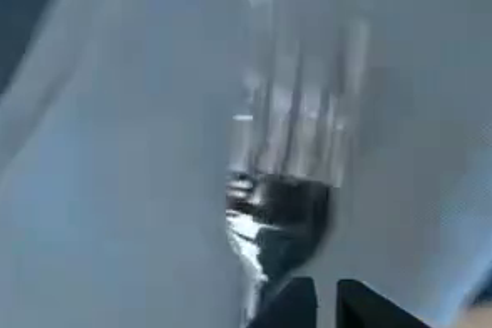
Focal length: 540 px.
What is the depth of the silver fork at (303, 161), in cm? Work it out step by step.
Physical span ≈ 2.8 cm
Edges: (233, 154), (345, 166)
Span in the image = sqrt((345 - 233)^2 + (166 - 154)^2) = 113 px
Depth = focal length * physical span / span in the image = 540 * 2.8 / 113 = 13.4 cm
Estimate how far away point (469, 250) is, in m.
0.133
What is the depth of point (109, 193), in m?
0.149
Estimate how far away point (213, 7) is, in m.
0.138
